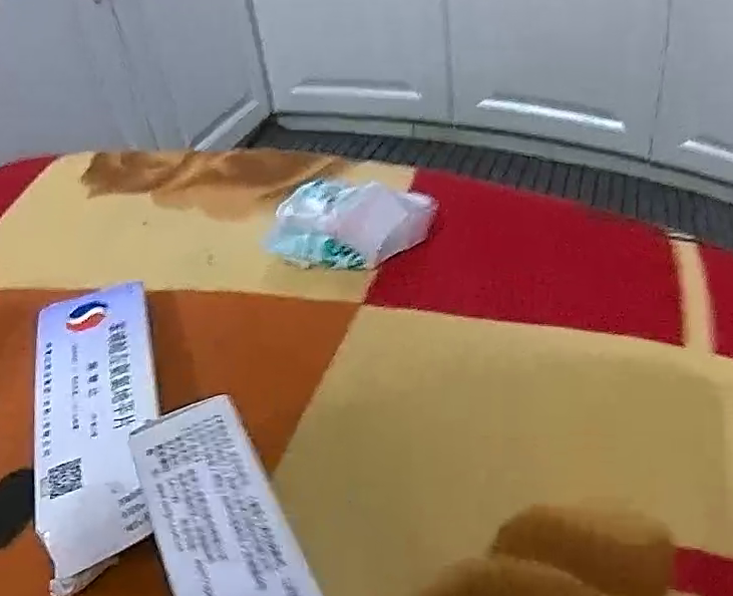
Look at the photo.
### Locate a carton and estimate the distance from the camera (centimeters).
(97, 432), 18 cm

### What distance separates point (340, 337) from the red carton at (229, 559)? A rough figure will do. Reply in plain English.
I can't spot any red carton.

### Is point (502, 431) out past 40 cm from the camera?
No.

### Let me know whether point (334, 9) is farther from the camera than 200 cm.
No.

